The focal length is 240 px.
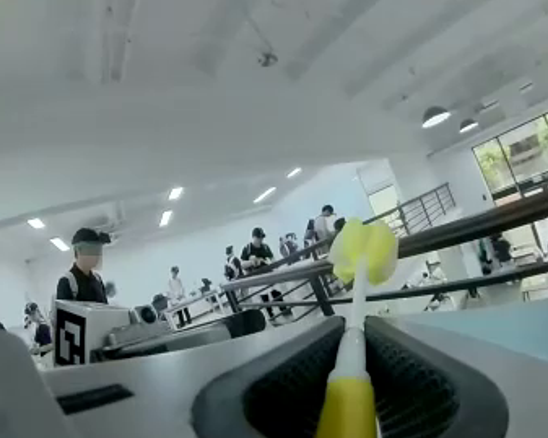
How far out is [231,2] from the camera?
211.5 centimetres

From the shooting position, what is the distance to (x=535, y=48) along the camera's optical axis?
248.7cm

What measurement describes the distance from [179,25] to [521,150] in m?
7.514

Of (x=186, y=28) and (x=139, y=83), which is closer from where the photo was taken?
(x=186, y=28)

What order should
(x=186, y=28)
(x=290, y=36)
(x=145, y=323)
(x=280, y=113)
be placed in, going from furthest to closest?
(x=280, y=113), (x=290, y=36), (x=186, y=28), (x=145, y=323)

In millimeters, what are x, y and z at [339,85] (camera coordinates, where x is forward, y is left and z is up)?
(3975, -1071, 2434)

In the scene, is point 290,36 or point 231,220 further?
point 231,220

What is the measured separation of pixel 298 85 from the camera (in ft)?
12.826

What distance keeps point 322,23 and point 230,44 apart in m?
1.222

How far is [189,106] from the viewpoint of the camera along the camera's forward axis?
10.854 ft

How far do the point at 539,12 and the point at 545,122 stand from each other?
2995 millimetres

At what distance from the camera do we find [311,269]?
139.6 centimetres

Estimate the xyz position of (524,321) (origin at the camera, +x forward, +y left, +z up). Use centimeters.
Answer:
(38.7, -59.8, -28.6)

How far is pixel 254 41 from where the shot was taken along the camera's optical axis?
2704 mm

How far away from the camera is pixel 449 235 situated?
2.284 ft

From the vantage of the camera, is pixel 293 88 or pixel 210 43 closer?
pixel 210 43

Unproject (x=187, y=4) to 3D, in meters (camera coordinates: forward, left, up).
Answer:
(2.043, 1.033, 2.100)

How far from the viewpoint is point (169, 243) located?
6.494 m

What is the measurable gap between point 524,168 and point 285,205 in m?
6.720

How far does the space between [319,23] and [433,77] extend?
2.972m

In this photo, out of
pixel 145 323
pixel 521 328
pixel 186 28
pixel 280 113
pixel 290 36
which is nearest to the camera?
pixel 145 323

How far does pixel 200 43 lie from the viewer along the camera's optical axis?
2575 millimetres

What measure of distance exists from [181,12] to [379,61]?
10.158ft
